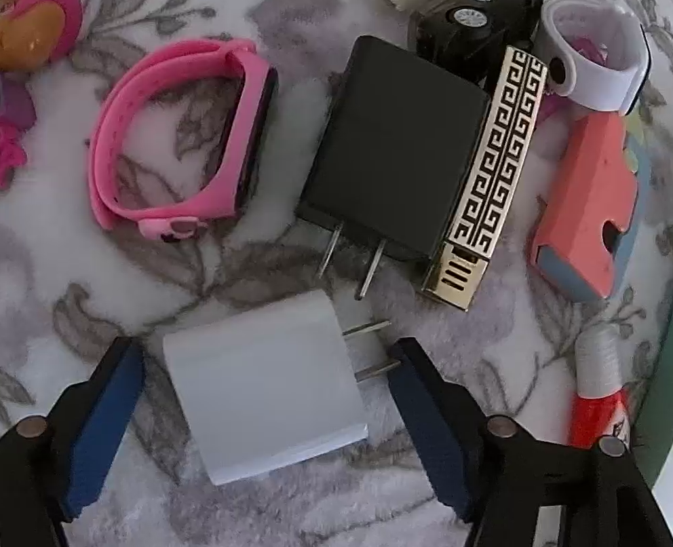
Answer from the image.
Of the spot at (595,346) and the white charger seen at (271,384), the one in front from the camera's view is the white charger seen at (271,384).
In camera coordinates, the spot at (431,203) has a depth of 0.08 m.
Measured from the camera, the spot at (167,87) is 0.10 m away.
